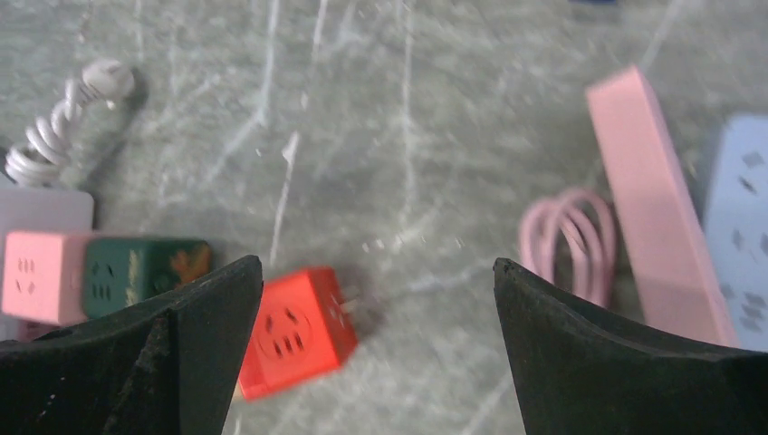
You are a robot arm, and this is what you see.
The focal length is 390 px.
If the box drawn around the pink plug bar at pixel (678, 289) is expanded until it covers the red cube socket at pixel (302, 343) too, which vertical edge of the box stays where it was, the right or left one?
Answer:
right
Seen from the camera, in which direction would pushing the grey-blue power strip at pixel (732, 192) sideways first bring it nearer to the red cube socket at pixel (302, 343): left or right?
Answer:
left
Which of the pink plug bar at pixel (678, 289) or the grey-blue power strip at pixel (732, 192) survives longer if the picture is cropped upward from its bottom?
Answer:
the grey-blue power strip
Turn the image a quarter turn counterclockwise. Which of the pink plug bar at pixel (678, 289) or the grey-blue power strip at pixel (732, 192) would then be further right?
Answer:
the pink plug bar
